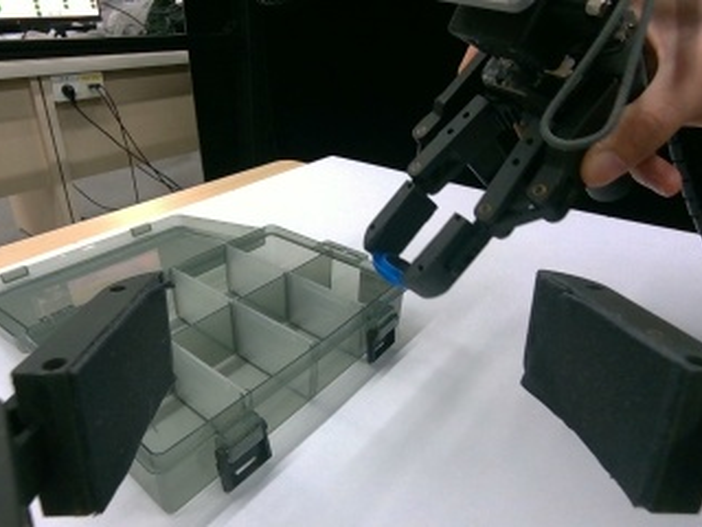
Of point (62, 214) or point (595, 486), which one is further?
point (62, 214)

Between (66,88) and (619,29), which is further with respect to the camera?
(66,88)

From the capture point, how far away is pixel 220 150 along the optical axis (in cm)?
127.3

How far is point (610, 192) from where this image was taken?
0.248 meters

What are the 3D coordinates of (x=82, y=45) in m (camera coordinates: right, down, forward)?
(-0.616, -0.501, 1.037)

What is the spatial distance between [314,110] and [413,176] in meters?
0.946

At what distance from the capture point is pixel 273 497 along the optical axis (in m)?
0.215

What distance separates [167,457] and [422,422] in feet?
0.443

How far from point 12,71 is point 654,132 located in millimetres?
1168

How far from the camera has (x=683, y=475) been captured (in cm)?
7.2

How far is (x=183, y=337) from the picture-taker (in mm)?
258

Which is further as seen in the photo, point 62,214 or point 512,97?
point 62,214

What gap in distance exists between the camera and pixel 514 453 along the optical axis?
0.246 m

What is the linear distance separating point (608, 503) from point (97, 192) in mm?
1263

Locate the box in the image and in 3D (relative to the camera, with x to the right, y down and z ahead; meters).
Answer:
(209, 330), at (-0.083, 0.039, 0.273)

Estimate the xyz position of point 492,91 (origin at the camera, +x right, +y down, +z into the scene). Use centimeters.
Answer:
(6.4, -7.9, 22.4)

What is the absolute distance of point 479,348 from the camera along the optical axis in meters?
0.322

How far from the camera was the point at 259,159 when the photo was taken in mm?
1202
